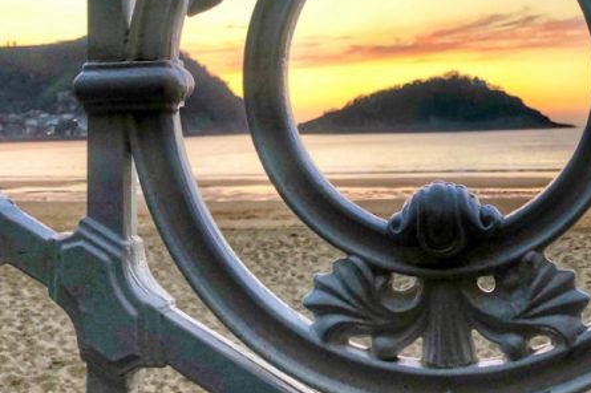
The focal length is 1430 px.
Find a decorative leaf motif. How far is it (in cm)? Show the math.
Pixel: (448, 300)
Opposite edges: (312, 290), (586, 295)
Size in the image = √((586 - 312)² + (295 - 290)²) = 274 px
Actual size ≈ 19.1 cm
Depth = focal length · actual size / size in the image = 1430 · 19.1 / 274 = 99.7 cm
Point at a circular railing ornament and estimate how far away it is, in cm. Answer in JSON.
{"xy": [449, 207], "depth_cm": 98.2}
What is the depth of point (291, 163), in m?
1.018
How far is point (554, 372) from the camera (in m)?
0.984
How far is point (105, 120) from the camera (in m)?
1.064
